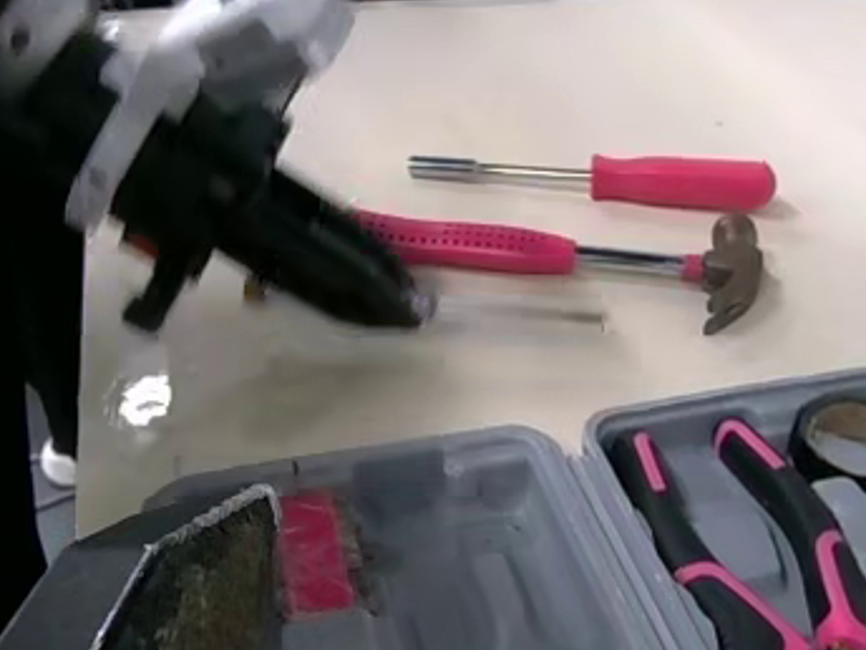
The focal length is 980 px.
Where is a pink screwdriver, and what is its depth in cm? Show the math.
Location: (713, 185)
Endpoints: (408, 168), (775, 188)
Apparent size = sqrt((775 - 408)^2 + (188 - 168)^2) = 368 px
Physical size: about 17.2 cm
Distance from the camera = focal length * physical size / apparent size = 980 * 17.2 / 368 = 45.8 cm
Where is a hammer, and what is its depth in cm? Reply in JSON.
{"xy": [429, 243], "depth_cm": 40.6}
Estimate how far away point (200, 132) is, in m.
0.30
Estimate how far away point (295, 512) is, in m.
0.28
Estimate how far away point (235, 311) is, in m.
0.38
